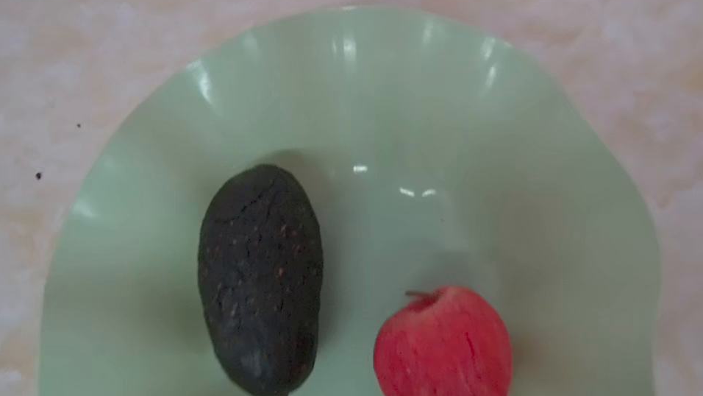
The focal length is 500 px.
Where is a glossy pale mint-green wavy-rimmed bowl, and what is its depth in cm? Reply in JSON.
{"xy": [445, 156], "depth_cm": 22.4}
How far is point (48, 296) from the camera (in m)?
0.189
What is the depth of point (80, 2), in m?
0.318
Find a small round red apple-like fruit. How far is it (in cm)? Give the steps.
Position in the image: (445, 344)
Opposite edges: (376, 373), (511, 350)
Size in pixels = √((511 − 376)² + (373 − 350)²) = 137 px
Actual size ≈ 5.1 cm
Depth = focal length × actual size / size in pixels = 500 × 5.1 / 137 = 18.6 cm
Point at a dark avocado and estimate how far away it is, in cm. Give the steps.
Position in the image: (259, 239)
Opposite edges: (198, 281), (321, 281)
Size in pixels = 321 − 198 = 123 px
Actual size ≈ 4.9 cm
Depth = focal length × actual size / size in pixels = 500 × 4.9 / 123 = 19.9 cm
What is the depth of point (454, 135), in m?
0.217
